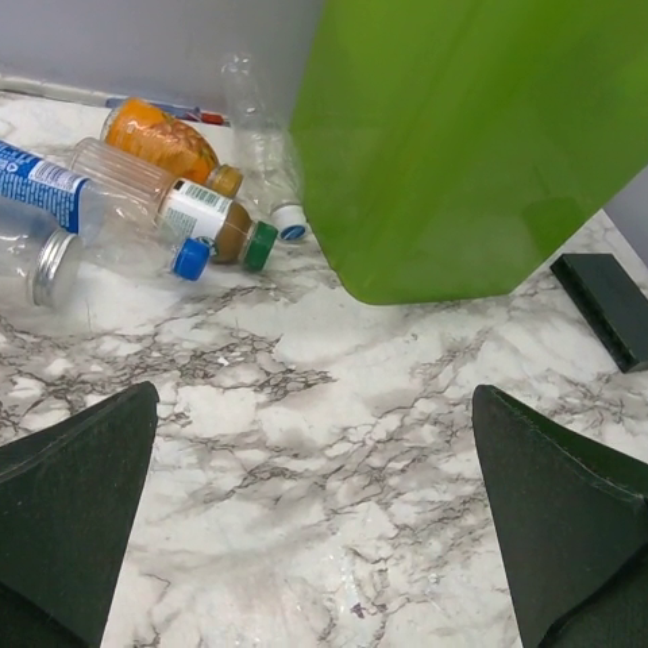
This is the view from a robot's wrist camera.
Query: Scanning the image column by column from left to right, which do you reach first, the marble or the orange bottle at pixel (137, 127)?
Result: the orange bottle
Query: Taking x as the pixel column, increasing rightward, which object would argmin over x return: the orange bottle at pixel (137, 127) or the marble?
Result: the orange bottle
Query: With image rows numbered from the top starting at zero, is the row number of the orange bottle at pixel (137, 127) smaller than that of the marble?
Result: yes
